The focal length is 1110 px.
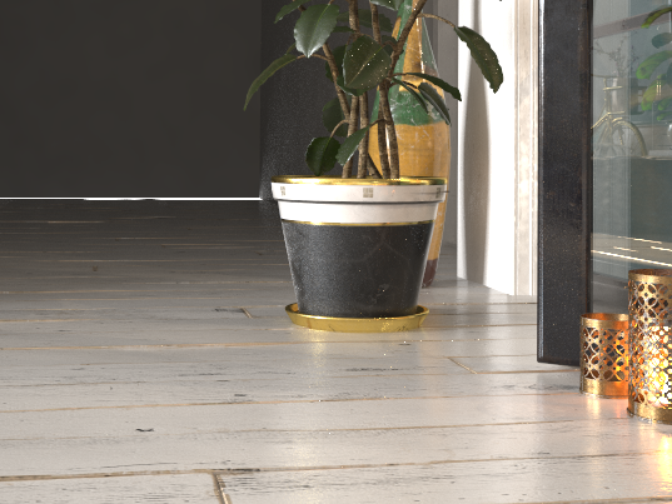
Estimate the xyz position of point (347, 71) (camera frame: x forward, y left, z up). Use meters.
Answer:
(2.07, -0.02, 0.34)

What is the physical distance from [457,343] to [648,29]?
681 mm

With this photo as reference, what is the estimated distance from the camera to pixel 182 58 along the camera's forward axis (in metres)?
8.46

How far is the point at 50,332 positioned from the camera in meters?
2.11

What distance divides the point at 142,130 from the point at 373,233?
6588 mm

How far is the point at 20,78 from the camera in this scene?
8224 millimetres

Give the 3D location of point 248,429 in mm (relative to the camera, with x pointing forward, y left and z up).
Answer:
(1394, 108, -217)

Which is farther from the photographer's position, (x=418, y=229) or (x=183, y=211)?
(x=183, y=211)

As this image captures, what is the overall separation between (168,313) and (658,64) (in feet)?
3.83

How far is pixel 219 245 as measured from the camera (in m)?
4.13

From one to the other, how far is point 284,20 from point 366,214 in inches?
220

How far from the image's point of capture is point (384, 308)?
7.11 feet

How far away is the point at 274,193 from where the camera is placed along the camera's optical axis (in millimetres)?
2212

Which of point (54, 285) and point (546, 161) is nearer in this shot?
point (546, 161)

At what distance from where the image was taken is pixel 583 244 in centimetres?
175

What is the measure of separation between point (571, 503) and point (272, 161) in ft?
22.9

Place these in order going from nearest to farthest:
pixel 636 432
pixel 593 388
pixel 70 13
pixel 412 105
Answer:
1. pixel 636 432
2. pixel 593 388
3. pixel 412 105
4. pixel 70 13

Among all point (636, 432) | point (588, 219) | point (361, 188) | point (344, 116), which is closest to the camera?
point (636, 432)

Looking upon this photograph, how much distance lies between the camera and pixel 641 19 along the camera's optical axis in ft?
5.52

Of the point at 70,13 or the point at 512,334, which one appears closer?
the point at 512,334

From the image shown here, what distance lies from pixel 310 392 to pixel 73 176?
7085 millimetres

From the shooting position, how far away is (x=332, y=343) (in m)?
2.03

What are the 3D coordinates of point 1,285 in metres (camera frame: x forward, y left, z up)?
(2.80, 0.84, -0.08)
